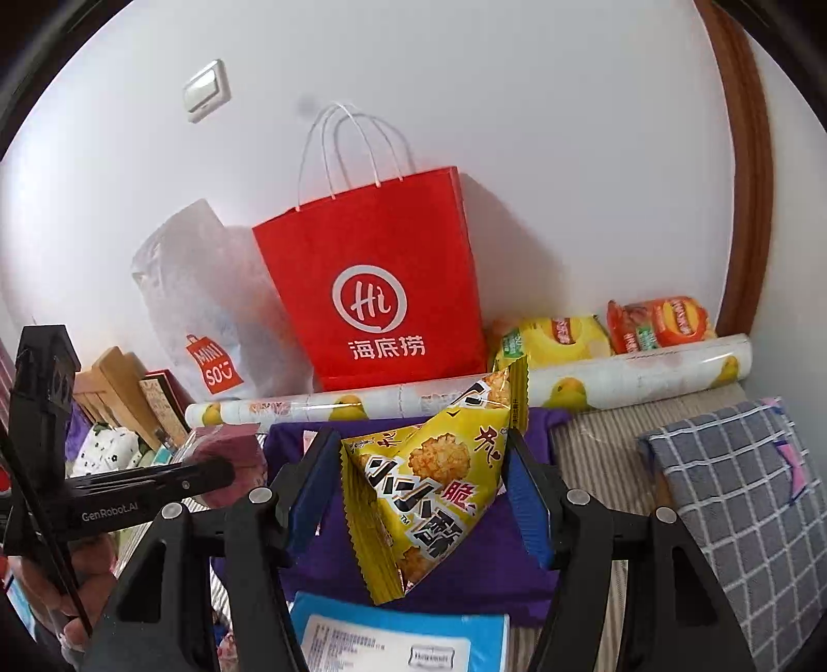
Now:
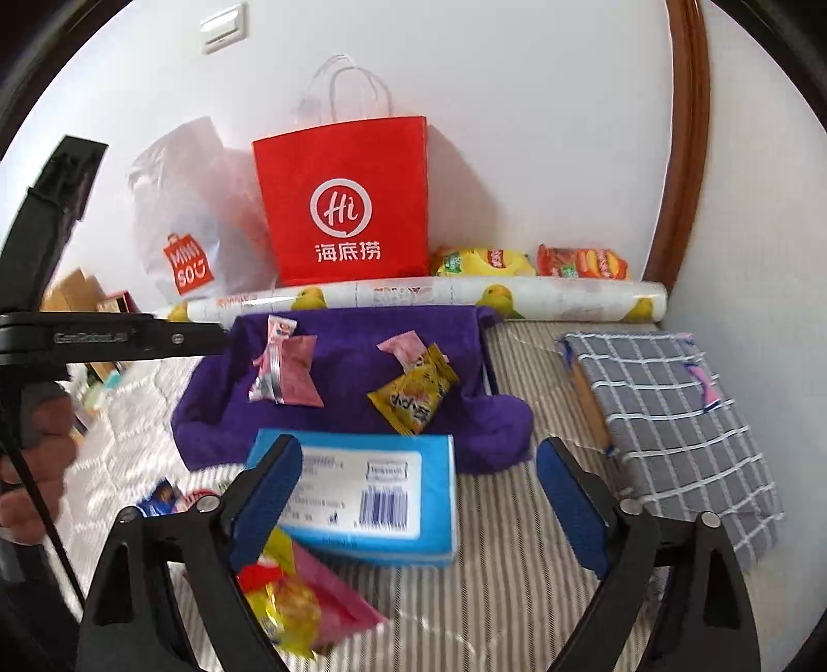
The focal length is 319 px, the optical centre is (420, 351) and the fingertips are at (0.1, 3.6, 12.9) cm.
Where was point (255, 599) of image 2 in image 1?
out of view
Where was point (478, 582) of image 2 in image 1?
out of view
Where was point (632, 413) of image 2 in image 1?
[719, 540]
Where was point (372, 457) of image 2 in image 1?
[417, 641]
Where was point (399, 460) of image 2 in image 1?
[446, 647]
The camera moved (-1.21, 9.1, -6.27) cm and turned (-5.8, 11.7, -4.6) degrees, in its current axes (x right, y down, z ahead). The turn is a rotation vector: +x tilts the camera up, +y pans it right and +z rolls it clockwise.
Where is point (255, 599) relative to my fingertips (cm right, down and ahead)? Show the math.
Match in image 1: out of view, so can't triangulate
Depth by eye: about 11.8 cm
Right of the camera: about -9.1 cm
Down from the camera: about 13.8 cm
Offset = (right, down, depth) - fingertips = (-9.1, 13.8, 11.8) - (0.1, 3.6, 12.9) = (-9.2, 10.2, -1.1) cm
Would the fingertips close on that exact spot? no
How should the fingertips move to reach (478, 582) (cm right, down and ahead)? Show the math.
Match in image 1: out of view, so can't triangulate
Depth by eye: about 18.6 cm
Right of the camera: about 4.3 cm
Down from the camera: about 17.0 cm
Offset = (right, down, depth) - fingertips = (4.3, 17.0, 18.6) - (0.1, 3.6, 12.9) = (4.2, 13.4, 5.7) cm
Would the fingertips close on that exact spot? no
